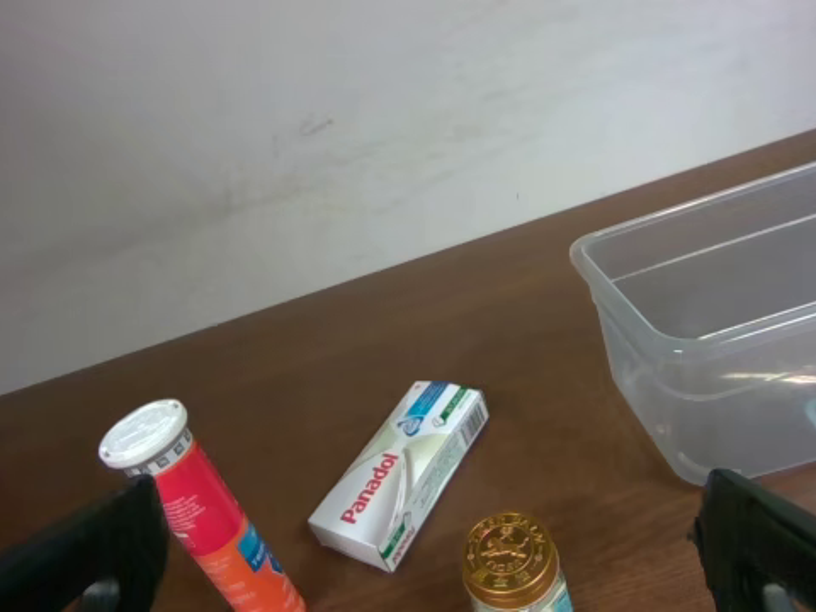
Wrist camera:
### With the gripper at the image centre, which of its sides is more likely to bump the white cap at pixel (141,434), right or left?
Left

### Of the two upright gridlines in a rule-of-thirds overlay, which one, right or left, is closer to the white cap at pixel (141,434)?
Left

